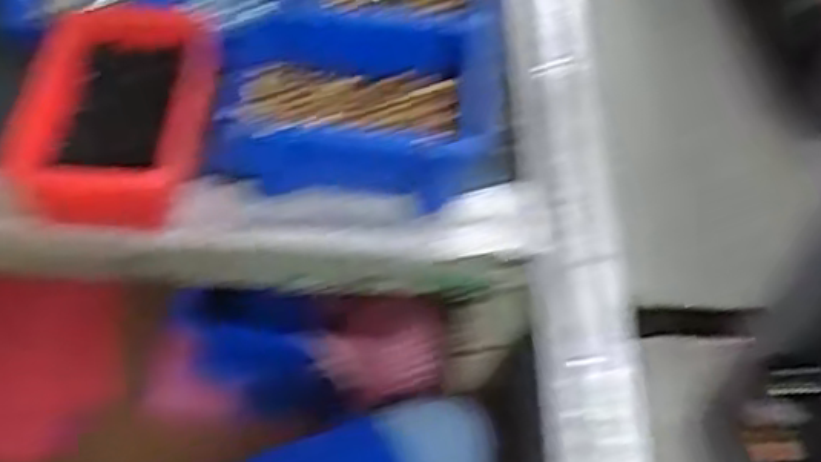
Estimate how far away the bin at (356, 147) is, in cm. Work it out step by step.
Edges: (215, 111), (501, 111)
Actual size ≈ 17.5 cm
Apparent size = 501 - 215 = 286 px
Focal length ≈ 950 px
Distance = focal length * actual size / apparent size = 950 * 17.5 / 286 = 58.1 cm
